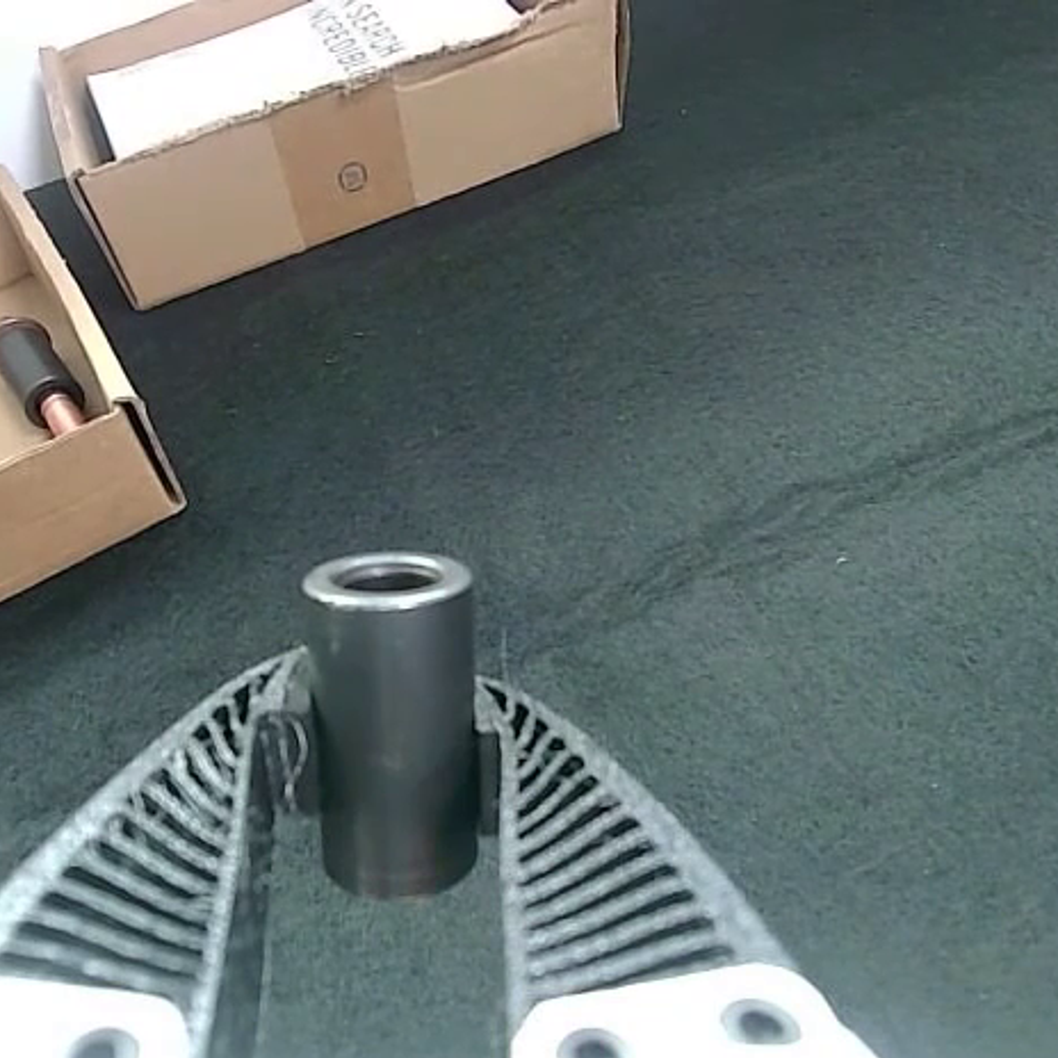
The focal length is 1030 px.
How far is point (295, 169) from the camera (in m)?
0.341
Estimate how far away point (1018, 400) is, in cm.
25.8
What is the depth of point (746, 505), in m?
0.256
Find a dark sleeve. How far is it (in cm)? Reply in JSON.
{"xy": [393, 730], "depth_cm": 11.9}
